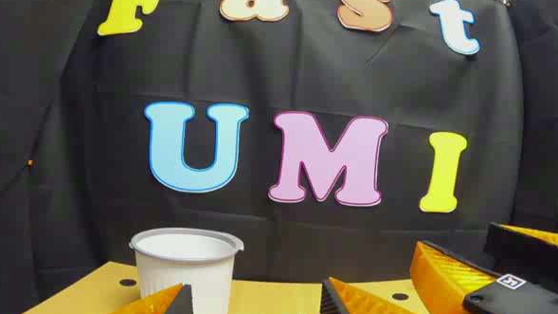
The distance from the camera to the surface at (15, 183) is 25.5 in.
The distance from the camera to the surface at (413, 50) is 40.4 in.
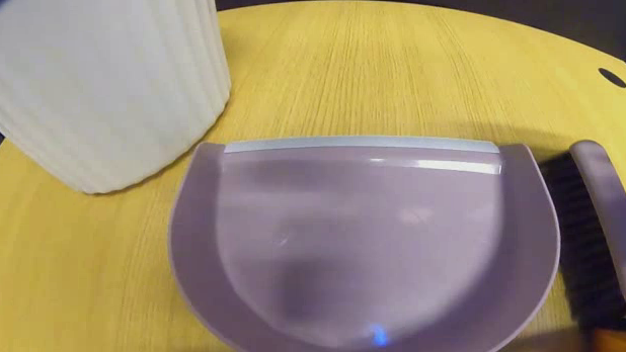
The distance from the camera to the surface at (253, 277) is 5.8 in.
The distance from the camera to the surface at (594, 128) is 8.2 in.
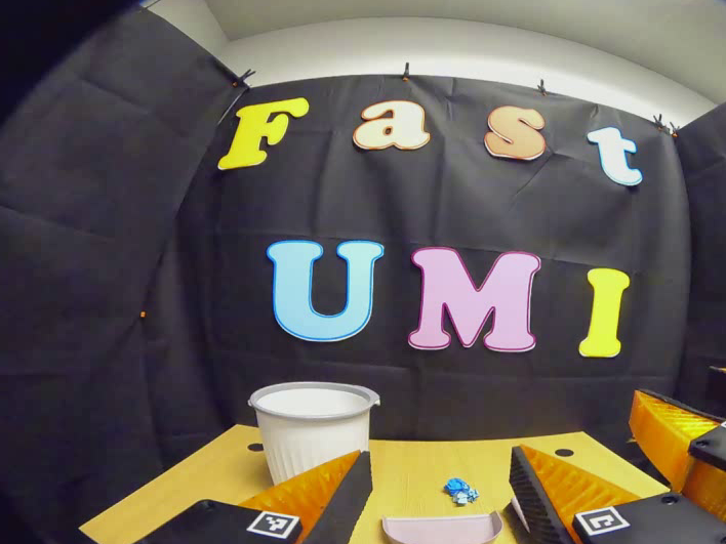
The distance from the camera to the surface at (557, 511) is 2.3 in.
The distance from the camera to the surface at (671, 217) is 32.5 in.
